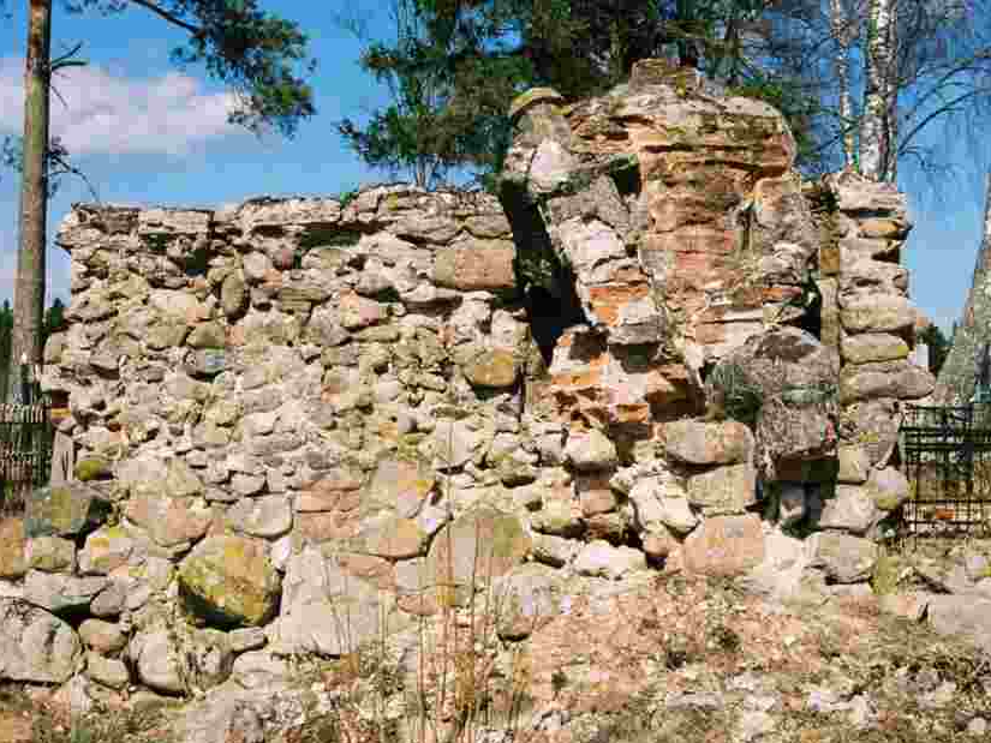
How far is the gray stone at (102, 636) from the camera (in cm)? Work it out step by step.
Edge pixels: (77, 631), (127, 641)
True size ≈ 31.3 cm
Size in pixels = sqrt((127 - 77)^2 + (641 - 631)^2) = 51 px
Focal length ≈ 990 px
Distance from the camera = focal length * true size / size in pixels = 990 * 31.3 / 51 = 607.6 cm
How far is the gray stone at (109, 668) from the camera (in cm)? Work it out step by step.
Edge pixels: (85, 665), (130, 678)
True size ≈ 28.1 cm
Size in pixels = sqrt((130 - 85)^2 + (678 - 665)^2) = 47 px
Distance from the camera = focal length * true size / size in pixels = 990 * 28.1 / 47 = 591.9 cm
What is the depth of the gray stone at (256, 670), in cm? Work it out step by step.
Edge pixels: (231, 672), (289, 672)
True size ≈ 34.4 cm
Size in pixels = 289 - 231 = 58 px
Distance from the camera = focal length * true size / size in pixels = 990 * 34.4 / 58 = 587.2 cm
